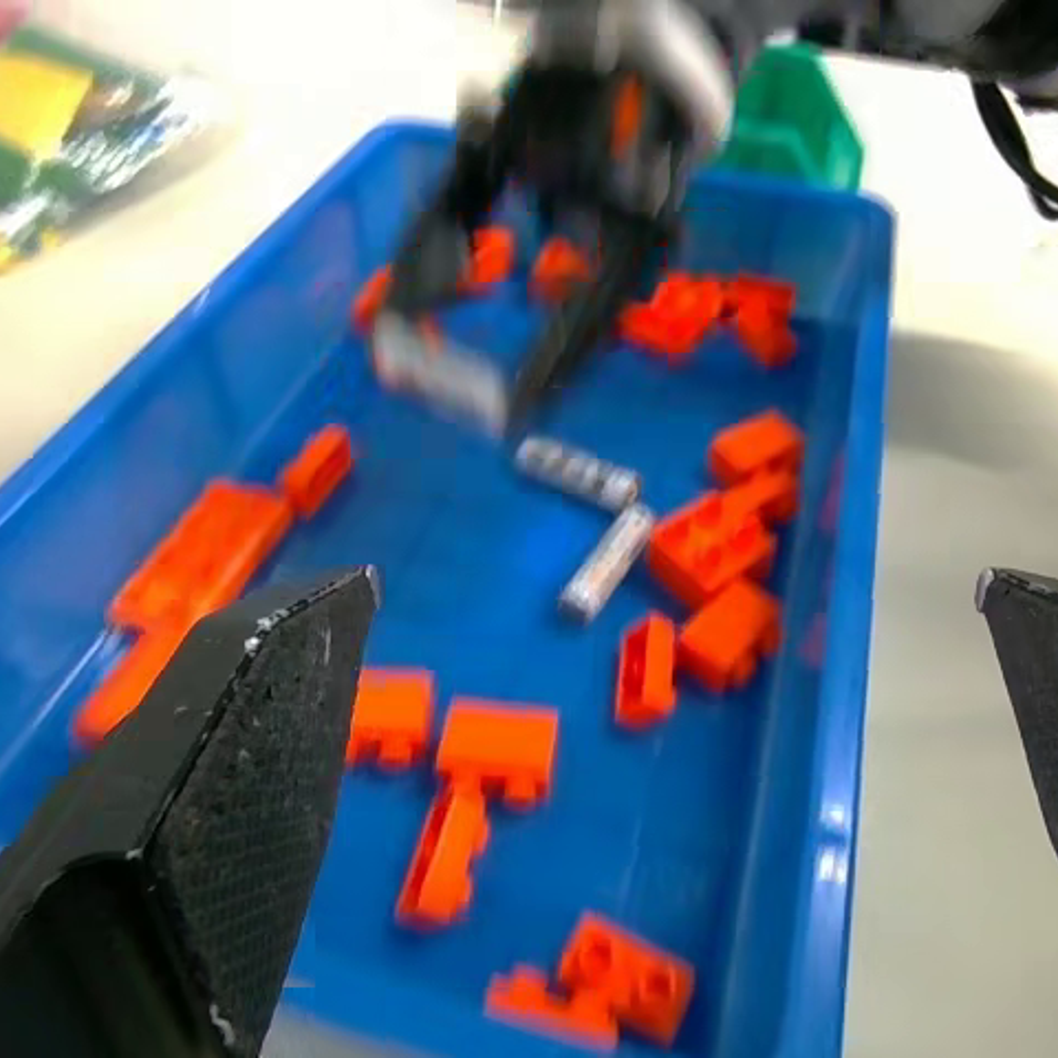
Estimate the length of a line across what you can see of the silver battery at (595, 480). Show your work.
Physical span ~ 4.8 cm
Edge pixels: (518, 449), (638, 497)
Apparent span = sqrt((638 - 518)**2 + (497 - 449)**2) = 129 px
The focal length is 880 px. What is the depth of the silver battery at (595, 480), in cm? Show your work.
Distance = focal length * physical span / apparent span = 880 * 4.8 / 129 = 32.7 cm
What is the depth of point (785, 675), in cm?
25.0
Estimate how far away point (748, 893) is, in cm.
21.3
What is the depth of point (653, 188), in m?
0.23
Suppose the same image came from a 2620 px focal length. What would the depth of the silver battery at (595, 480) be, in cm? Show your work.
Distance = focal length * physical span / apparent span = 2620 * 4.8 / 129 = 97.5 cm
